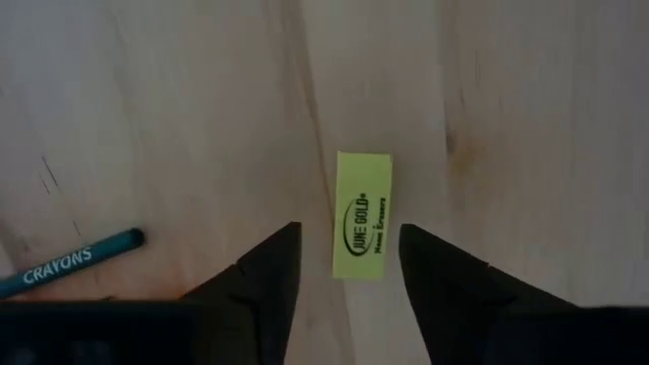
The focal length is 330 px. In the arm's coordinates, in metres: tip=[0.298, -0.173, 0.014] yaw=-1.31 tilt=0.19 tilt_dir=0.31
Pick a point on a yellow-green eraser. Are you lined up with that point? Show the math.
Yellow-green eraser: at (362, 215)
Going straight down, the gripper lands at: (353, 225)
Offset right in the picture ≈ 0.003 m
Offset up in the picture ≈ 0.004 m
Picture right, in the arm's axes = (cos(yaw), sin(yaw)) = (cos(-1.31), sin(-1.31)) = (0.258, -0.966)
Picture up, in the arm's axes = (-sin(yaw), cos(yaw)) = (0.966, 0.258)
Move = offset right × picture right + offset up × picture up = 0.003 × (0.258, -0.966) + 0.004 × (0.966, 0.258) = (0.005, -0.002) m
Goal = tip + move = (0.298, -0.173) + (0.005, -0.002) = (0.303, -0.175) m
Distance to move = √(0.005² + (-0.002)²) = 0.005 m
Lined up (within 0.02 m)? 0.005 < 0.02, so yes
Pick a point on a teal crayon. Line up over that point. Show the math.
Teal crayon: at (70, 265)
Going straight down, the gripper lands at: (353, 225)
Offset right in the picture ≈ -0.114 m
Offset up in the picture ≈ -0.015 m
Picture right, in the arm's axes = (cos(yaw), sin(yaw)) = (cos(-1.31), sin(-1.31)) = (0.258, -0.966)
Picture up, in the arm's axes = (-sin(yaw), cos(yaw)) = (0.966, 0.258)
Move = offset right × picture right + offset up × picture up = -0.114 × (0.258, -0.966) + (-0.015) × (0.966, 0.258) = (-0.044, 0.106) m
Goal = tip + move = (0.298, -0.173) + (-0.044, 0.106) = (0.254, -0.067) m
Distance to move = √((-0.044)² + 0.106²) = 0.115 m
Lined up to begin with (within 0.02 m)? 0.115 ≥ 0.02, so no
